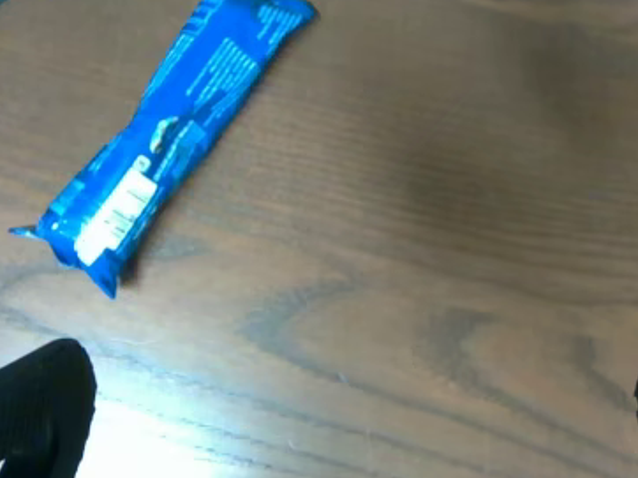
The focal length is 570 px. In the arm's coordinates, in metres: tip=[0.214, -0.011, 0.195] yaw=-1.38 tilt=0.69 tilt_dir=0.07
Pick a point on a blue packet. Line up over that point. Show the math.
Blue packet: pixel (244, 20)
Spot straight below the gripper: (320, 345)
Offset right in the picture ≈ -0.043 m
Offset up in the picture ≈ 0.157 m
Picture right, in the arm's axes = (cos(yaw), sin(yaw)) = (cos(-1.38), sin(-1.38)) = (0.190, -0.982)
Picture up, in the arm's axes = (-sin(yaw), cos(yaw)) = (0.982, 0.190)
Move = offset right · picture right + offset up · picture up = -0.043 · (0.190, -0.982) + 0.157 · (0.982, 0.190) = (0.146, 0.072) m
Goal = tip + move = (0.214, -0.011) + (0.146, 0.072) = (0.360, 0.061) m
Length of the move = √(0.146² + 0.072²) = 0.163 m
Lined up before moving (within 0.02 m)? 0.163 ≥ 0.02, so no
